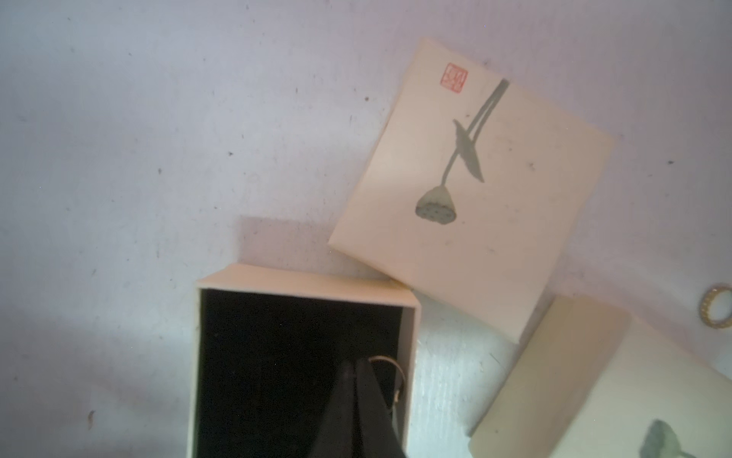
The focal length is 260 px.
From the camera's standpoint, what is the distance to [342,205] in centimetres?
12.6

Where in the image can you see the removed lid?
(495,237)

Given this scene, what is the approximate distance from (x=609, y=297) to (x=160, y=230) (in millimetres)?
225

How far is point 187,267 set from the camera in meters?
0.13

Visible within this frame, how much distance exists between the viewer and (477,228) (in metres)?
0.12

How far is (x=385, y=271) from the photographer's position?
11.9cm

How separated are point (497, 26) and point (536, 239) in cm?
9.7

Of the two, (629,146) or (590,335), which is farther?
(629,146)

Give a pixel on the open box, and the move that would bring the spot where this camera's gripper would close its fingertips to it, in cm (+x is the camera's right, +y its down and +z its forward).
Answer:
(300, 277), offset (-2.6, -3.0, 2.4)

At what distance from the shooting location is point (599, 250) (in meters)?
0.13

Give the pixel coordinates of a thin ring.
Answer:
[392, 361]

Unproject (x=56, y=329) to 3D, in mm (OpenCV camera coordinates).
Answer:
(-150, 47, 128)

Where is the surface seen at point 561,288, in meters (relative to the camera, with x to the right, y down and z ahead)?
(0.103, 0.028, 0.127)

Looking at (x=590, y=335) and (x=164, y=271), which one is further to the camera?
(x=164, y=271)

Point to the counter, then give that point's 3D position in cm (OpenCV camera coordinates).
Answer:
(119, 158), at (-11.5, -3.2, 12.4)

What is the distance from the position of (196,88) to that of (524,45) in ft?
0.52

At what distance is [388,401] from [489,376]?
0.06 metres

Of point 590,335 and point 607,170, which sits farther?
point 607,170

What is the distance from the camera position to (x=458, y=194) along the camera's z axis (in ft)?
0.39

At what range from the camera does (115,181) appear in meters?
0.12

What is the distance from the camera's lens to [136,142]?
12.4 centimetres
